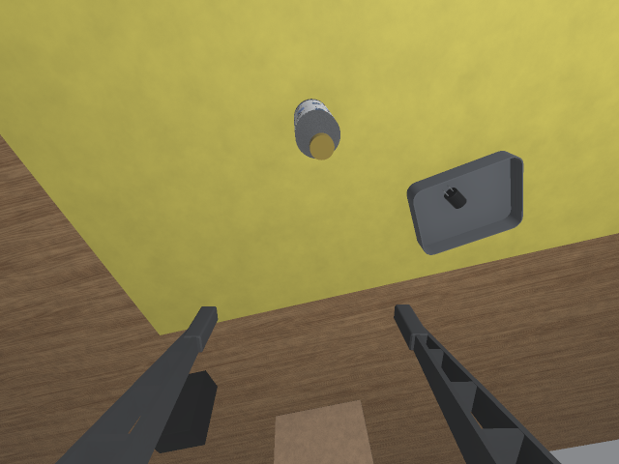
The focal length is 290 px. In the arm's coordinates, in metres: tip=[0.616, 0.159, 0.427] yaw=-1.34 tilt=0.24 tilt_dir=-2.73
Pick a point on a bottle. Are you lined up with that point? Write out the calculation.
Bottle: pixel (313, 128)
Going straight down, the gripper lands at: (293, 116)
Error right in the picture: about 0.025 m
Error up in the picture: about 0.013 m (measured parallel to the ground, though from here the point appears below the landing spot)
Picture right, in the arm's axes = (cos(yaw), sin(yaw)) = (cos(-1.34), sin(-1.34)) = (0.229, -0.973)
Picture up, in the arm's axes = (-sin(yaw), cos(yaw)) = (0.973, 0.229)
Move = error right * picture right + error up * picture up = 0.025 * (0.229, -0.973) + 0.013 * (0.973, 0.229) = (0.018, -0.021) m
Target = tip + move = (0.616, 0.159) + (0.018, -0.021) = (0.634, 0.138) m
Distance to move = sqrt(0.018^2 + (-0.021)^2) = 0.028 m
Lined up (within 0.02 m)? 0.028 >= 0.02, so no
